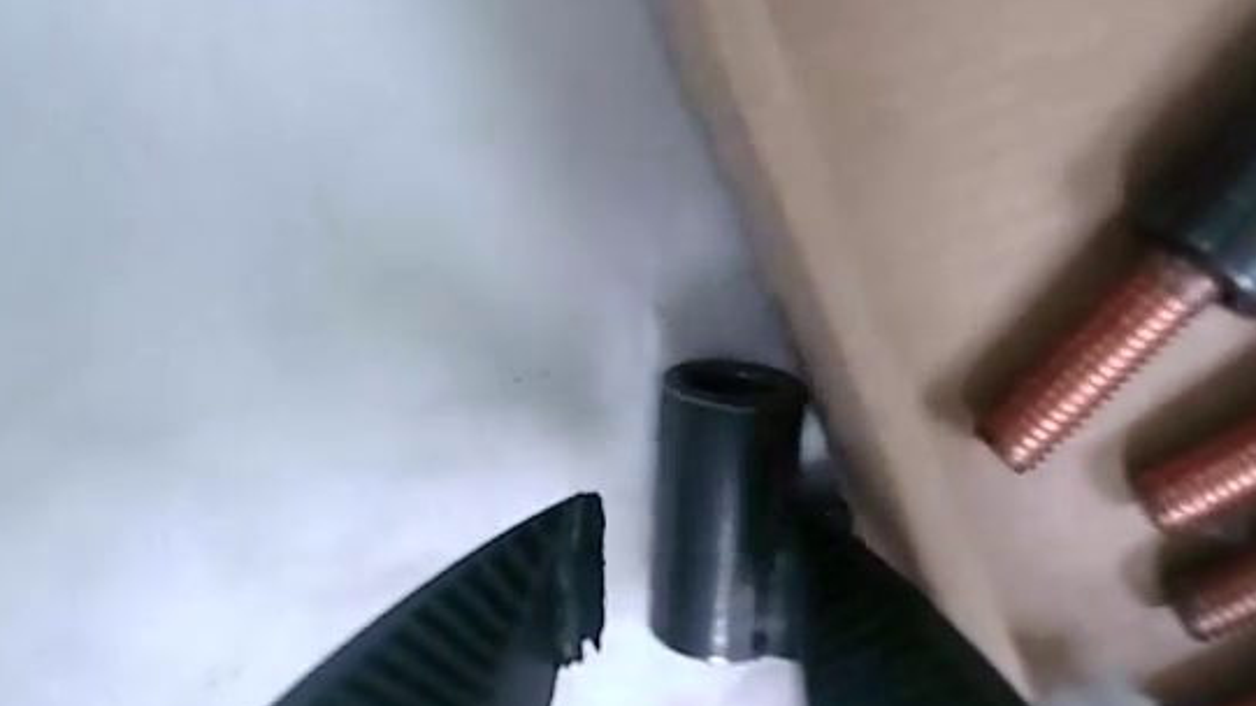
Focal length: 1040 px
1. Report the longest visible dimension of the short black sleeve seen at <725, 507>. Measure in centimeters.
The estimate for the length of the short black sleeve seen at <725, 507> is 3.3 cm.
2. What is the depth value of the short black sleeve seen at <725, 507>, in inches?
Measured from the camera, the short black sleeve seen at <725, 507> is 4.4 in away.
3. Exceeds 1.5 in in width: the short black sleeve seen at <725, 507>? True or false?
False
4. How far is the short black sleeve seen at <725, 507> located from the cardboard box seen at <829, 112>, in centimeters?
From the short black sleeve seen at <725, 507> to the cardboard box seen at <829, 112> it is 4.4 cm.
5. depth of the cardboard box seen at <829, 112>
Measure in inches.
Seen from the camera, the cardboard box seen at <829, 112> lies at a depth of 4.4 in.
